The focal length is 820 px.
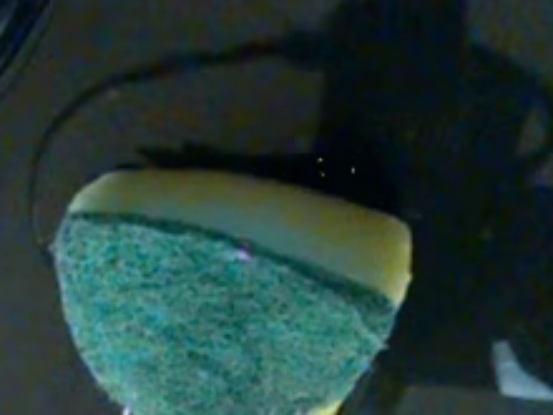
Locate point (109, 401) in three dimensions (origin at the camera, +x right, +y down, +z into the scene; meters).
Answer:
(-0.035, 0.040, 0.165)

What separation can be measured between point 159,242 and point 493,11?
0.229 feet

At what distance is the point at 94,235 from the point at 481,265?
0.071 metres

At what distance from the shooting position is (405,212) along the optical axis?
152 millimetres

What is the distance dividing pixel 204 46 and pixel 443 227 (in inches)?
2.14

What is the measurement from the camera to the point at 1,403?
0.167m

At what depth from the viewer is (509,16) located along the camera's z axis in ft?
0.474

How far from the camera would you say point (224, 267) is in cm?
12.2

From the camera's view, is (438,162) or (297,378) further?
(438,162)

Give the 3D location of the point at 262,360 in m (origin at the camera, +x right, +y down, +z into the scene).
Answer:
(-0.002, 0.024, 0.125)

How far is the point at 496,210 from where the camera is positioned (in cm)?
15.0

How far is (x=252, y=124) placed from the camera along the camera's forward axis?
0.152 meters

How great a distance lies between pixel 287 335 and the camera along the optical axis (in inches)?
4.84

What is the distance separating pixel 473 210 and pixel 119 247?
6.5 cm

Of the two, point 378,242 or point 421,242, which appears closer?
point 378,242

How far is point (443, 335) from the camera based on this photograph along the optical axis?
15.5 cm

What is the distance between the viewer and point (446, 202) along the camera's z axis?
0.151 m

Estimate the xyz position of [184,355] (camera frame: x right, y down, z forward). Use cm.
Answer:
(-1.4, 2.3, 12.6)

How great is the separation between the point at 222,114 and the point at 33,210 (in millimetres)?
42

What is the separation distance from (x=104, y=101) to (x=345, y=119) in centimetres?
4.5
